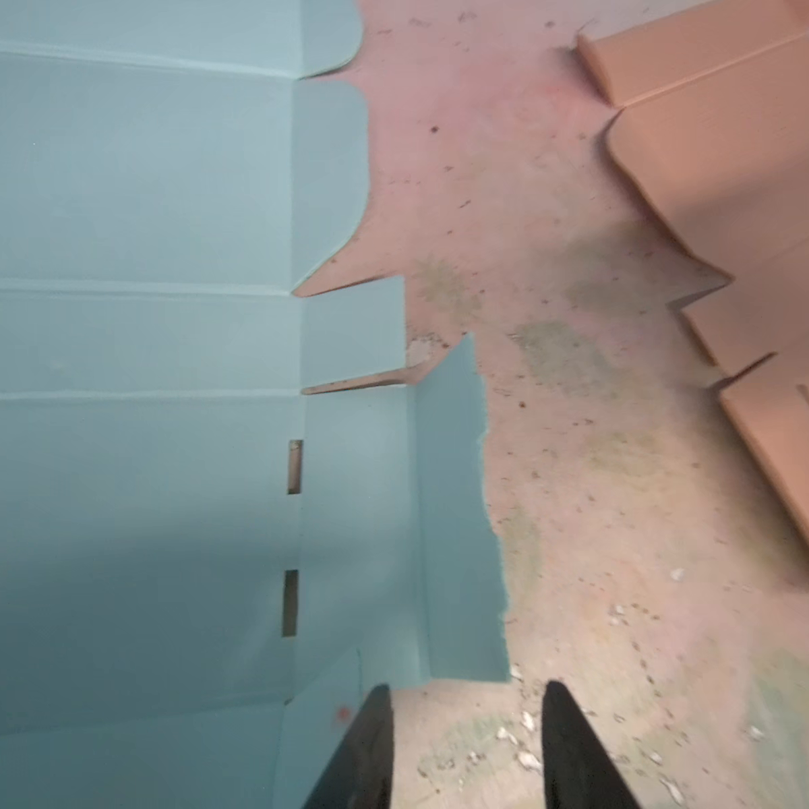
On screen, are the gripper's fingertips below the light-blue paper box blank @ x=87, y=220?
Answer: Yes.
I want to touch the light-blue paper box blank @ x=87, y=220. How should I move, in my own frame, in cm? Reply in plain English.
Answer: Your fingertips get to the light-blue paper box blank @ x=87, y=220 if you move the hand 14.8 cm left, 8.1 cm up and 14.1 cm forward.
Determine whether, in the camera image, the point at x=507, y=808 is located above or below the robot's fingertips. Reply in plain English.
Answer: The point at x=507, y=808 appears below the robot's fingertips in the camera image.
